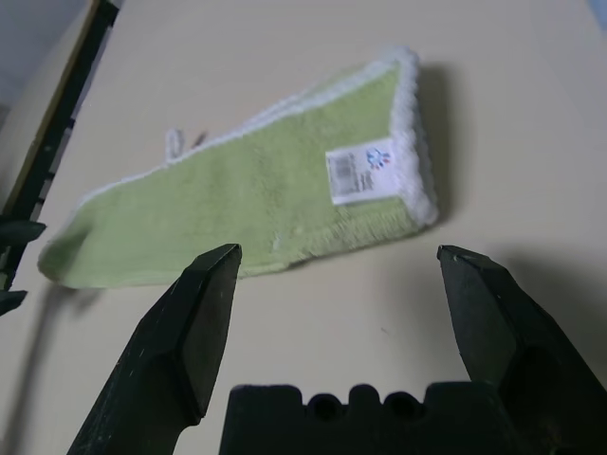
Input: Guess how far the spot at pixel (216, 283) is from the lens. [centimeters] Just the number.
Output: 10.2
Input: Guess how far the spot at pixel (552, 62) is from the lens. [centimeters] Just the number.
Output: 16.7
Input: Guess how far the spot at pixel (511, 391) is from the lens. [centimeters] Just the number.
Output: 8.1
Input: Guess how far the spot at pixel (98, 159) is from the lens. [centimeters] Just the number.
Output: 59.9
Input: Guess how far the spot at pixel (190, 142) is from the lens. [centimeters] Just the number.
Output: 38.4
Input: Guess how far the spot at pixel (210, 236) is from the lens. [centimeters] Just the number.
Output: 27.4
